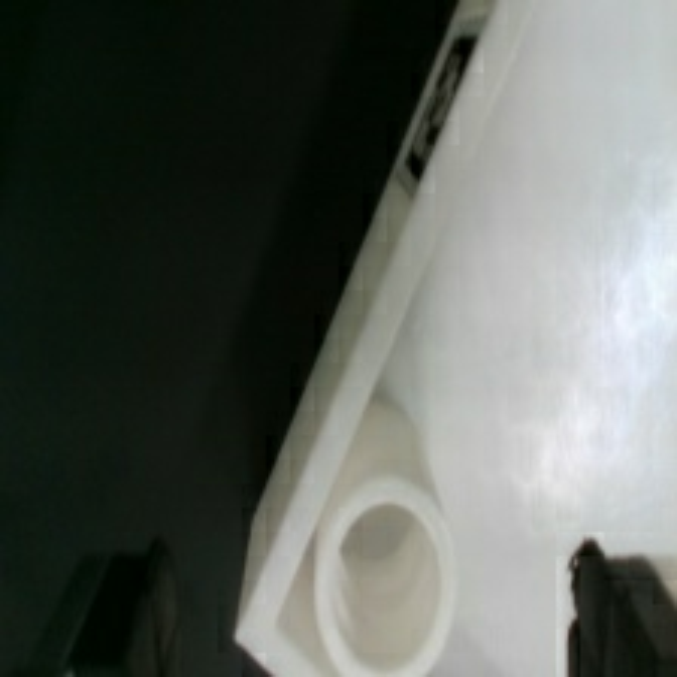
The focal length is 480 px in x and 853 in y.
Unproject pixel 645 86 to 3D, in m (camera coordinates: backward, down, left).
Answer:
(-0.120, -0.035, -0.075)

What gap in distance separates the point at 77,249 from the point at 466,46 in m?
0.101

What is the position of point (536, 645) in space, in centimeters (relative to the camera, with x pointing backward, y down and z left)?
(-14.8, 5.4, -6.0)

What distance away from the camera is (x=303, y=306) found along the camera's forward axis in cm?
12.9

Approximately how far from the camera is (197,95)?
12.0cm

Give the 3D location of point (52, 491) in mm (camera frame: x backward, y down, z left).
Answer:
(-135, 25, 82)

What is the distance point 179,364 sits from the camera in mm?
131

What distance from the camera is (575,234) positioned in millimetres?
125

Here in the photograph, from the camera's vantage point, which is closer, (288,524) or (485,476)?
(288,524)

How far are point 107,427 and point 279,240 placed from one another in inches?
2.24

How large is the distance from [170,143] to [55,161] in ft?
0.096

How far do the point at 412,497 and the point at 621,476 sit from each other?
0.069 m

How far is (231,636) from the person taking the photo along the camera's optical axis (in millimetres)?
146

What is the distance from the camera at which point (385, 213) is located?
118 millimetres

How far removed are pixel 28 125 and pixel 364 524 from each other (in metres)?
0.105

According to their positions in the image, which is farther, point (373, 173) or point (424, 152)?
point (373, 173)

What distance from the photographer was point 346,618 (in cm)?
11.8

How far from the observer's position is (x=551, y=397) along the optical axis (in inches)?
5.23

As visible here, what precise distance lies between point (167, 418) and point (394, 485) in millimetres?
65

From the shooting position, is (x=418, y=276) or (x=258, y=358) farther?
(x=258, y=358)

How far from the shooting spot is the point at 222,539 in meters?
0.141
